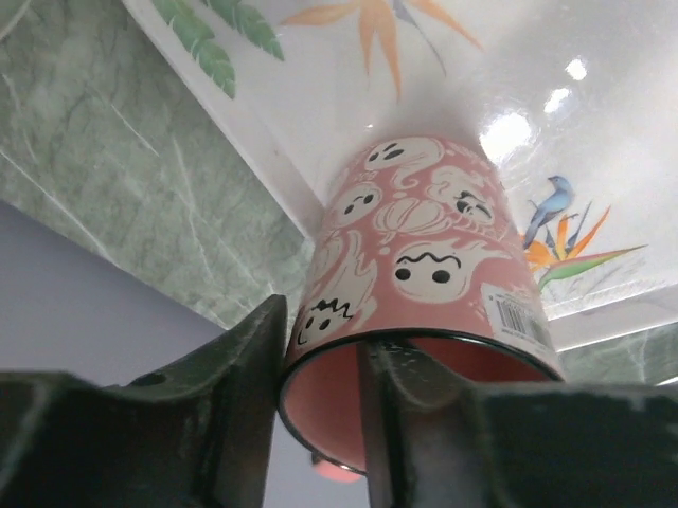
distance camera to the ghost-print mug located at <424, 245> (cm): 12.9
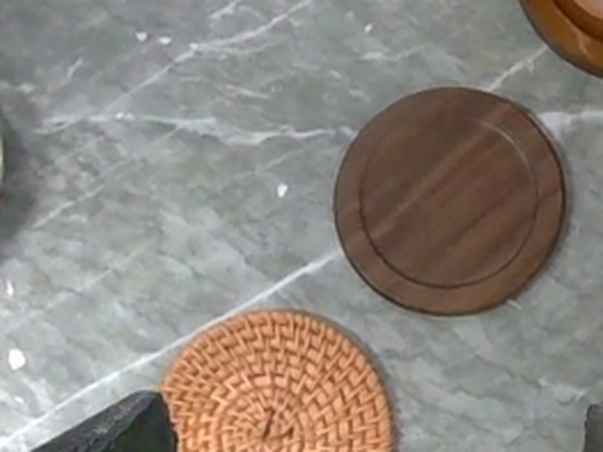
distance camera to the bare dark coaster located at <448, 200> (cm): 34.8
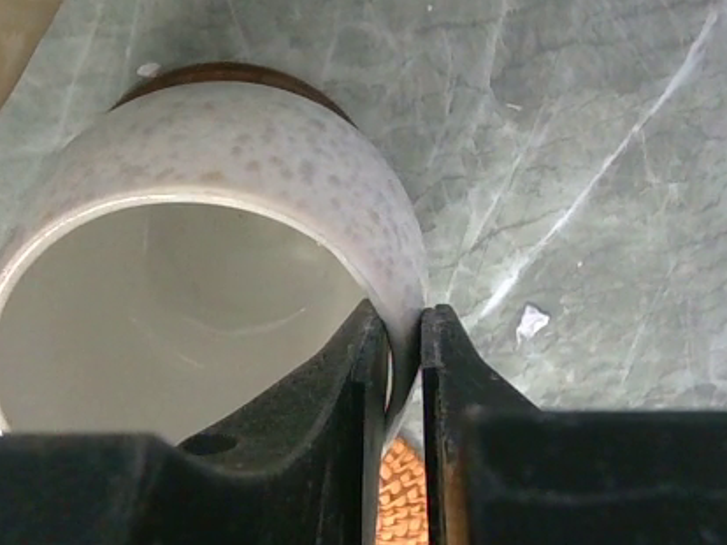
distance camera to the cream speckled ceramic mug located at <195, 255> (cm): 20.1
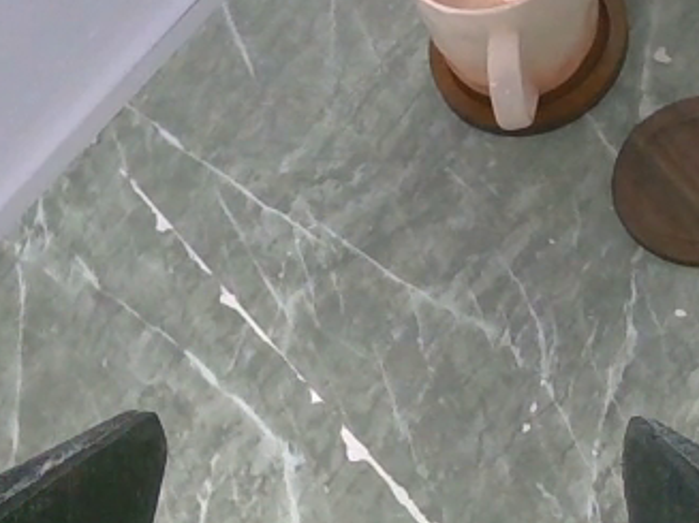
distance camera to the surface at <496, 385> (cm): 41.7
